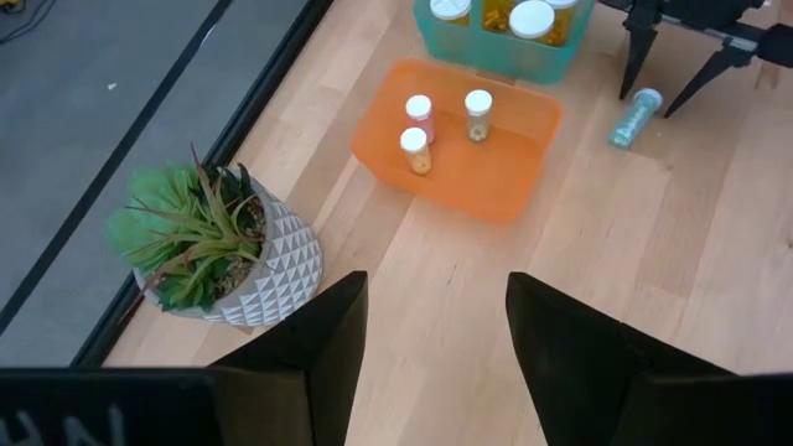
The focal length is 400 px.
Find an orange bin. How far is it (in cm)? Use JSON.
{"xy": [480, 180], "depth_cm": 44.5}
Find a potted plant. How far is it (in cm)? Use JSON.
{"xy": [213, 242], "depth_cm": 29.7}
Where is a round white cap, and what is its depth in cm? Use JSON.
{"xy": [419, 104], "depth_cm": 41.5}
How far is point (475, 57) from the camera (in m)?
0.476
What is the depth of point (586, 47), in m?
0.476
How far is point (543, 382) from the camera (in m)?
0.083
